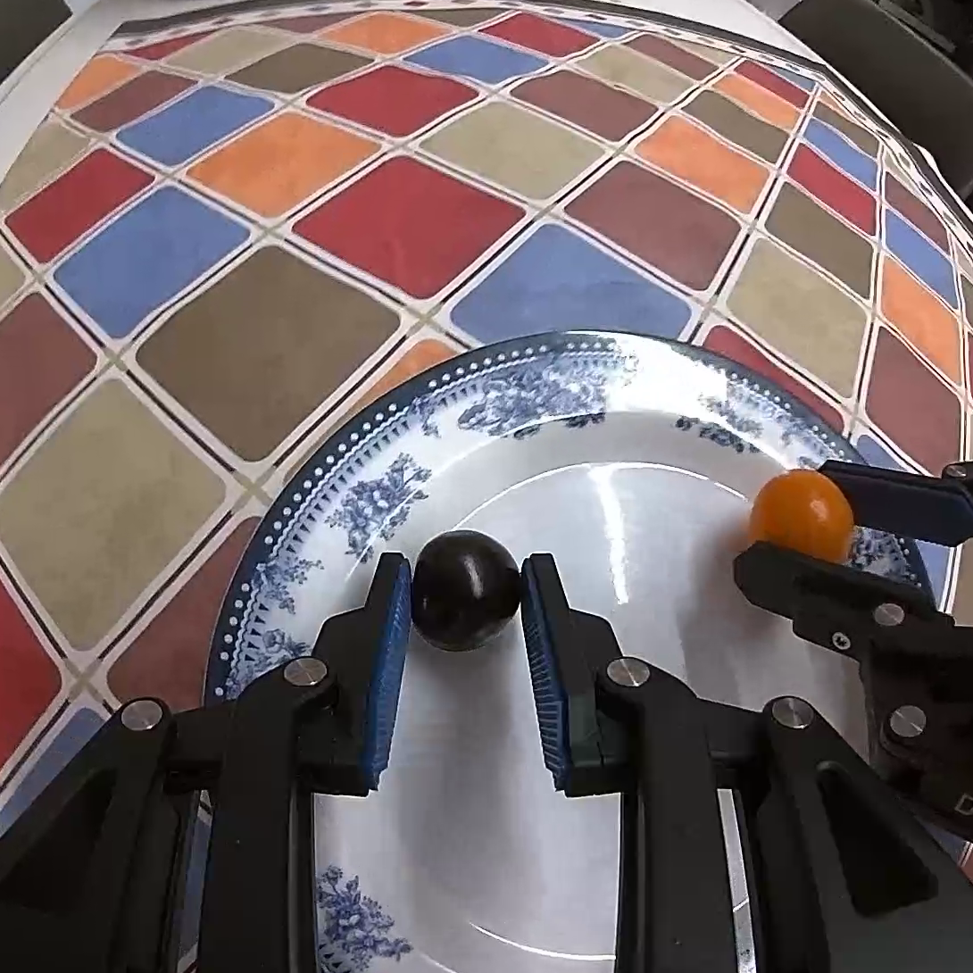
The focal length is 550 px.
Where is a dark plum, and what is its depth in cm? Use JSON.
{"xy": [469, 579], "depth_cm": 11.3}
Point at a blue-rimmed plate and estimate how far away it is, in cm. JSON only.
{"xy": [612, 454], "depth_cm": 15.2}
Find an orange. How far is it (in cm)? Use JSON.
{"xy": [801, 511], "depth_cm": 12.0}
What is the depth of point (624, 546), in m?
0.142
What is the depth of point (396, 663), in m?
0.096
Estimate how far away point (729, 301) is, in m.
0.197
